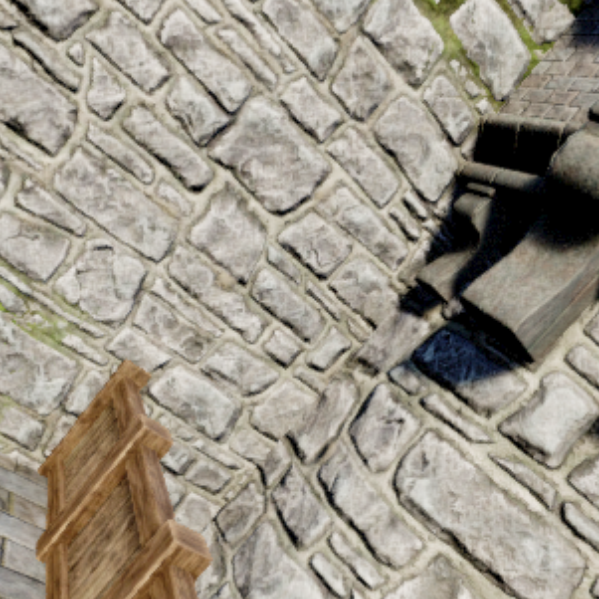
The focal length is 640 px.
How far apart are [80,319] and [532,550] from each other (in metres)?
3.64

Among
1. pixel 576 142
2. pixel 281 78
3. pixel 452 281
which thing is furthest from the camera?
pixel 452 281

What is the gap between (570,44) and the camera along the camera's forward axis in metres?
5.32

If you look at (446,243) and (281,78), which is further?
(446,243)

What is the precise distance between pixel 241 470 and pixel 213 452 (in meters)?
0.35

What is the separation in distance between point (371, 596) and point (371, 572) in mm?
172

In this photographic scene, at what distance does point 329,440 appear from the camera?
5.24 m

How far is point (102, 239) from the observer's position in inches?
185

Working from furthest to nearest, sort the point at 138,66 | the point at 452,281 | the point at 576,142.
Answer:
the point at 452,281 → the point at 138,66 → the point at 576,142

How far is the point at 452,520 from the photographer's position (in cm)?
434

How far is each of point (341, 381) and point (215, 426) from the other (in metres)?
1.18

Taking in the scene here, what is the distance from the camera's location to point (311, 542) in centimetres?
470

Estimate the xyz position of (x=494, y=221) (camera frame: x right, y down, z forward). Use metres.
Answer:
(1.48, -0.55, 5.14)

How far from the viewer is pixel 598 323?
4373 millimetres

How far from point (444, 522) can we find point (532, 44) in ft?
12.3

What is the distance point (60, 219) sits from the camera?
4.56 meters

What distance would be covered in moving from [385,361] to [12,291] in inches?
117

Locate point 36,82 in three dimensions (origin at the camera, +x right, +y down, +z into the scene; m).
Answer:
(-1.71, -1.36, 4.28)

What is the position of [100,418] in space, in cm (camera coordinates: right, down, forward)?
(-162, 98, 498)

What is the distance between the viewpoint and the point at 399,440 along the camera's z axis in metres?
4.70

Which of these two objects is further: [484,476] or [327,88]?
[327,88]

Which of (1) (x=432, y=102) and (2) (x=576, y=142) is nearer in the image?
(2) (x=576, y=142)

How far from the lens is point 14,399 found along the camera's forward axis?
4.80 metres
